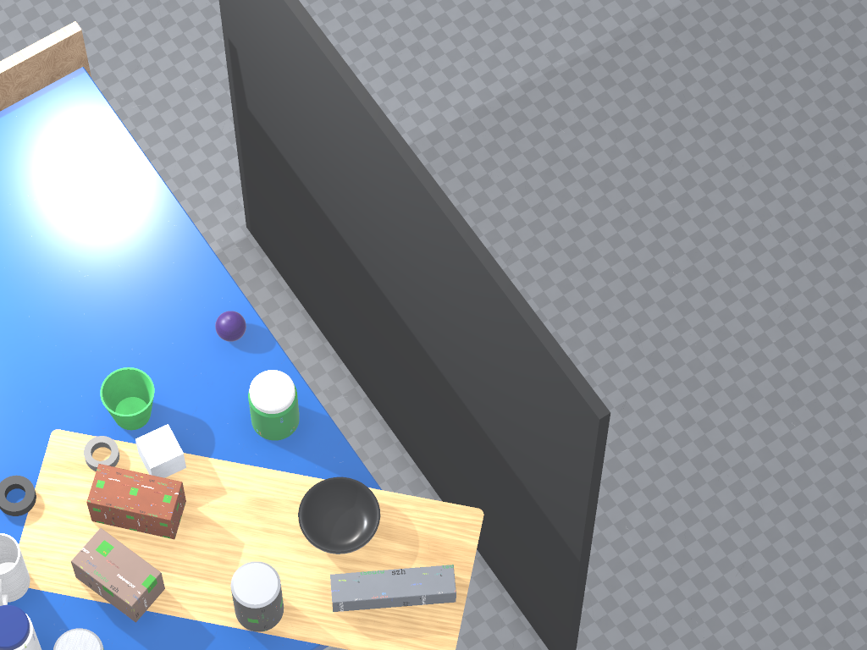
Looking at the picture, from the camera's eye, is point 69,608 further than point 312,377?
No

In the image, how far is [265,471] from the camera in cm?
428.0

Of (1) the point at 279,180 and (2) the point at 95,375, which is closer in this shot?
(2) the point at 95,375

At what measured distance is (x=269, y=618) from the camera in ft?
13.514

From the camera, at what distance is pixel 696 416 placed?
5281 millimetres

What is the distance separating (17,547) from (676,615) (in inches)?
58.24

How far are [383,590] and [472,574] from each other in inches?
39.35

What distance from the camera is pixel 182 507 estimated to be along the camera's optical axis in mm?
4235

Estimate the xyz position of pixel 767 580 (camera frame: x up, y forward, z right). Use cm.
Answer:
(-47.5, 513.2, 62.2)

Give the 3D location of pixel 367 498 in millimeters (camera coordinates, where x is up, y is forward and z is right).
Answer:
(-266, 4238, -102)

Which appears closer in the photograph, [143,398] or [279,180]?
[143,398]

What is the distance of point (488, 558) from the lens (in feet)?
16.760

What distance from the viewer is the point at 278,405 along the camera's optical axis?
4.207m

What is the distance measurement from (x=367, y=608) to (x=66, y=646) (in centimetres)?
46.1

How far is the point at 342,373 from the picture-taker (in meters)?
5.319

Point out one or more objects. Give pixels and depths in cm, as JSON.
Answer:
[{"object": "can", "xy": [257, 596], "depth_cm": 407.1}]

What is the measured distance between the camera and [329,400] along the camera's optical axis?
5.293 metres

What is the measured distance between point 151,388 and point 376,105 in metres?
0.562
